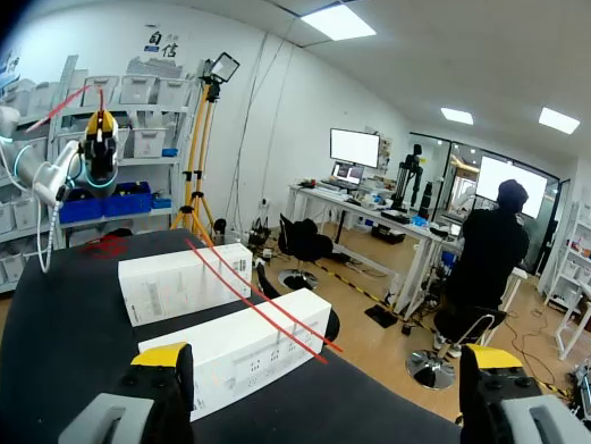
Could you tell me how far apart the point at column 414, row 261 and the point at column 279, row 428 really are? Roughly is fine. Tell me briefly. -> Just about 1.7 m.
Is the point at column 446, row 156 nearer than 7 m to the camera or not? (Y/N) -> Y.
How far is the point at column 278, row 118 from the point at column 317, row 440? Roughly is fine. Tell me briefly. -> The distance is about 3.2 m.
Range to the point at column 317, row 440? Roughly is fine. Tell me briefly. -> It's roughly 0.2 m from the lens.
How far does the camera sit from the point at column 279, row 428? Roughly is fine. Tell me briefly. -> Somewhere near 0.2 m.
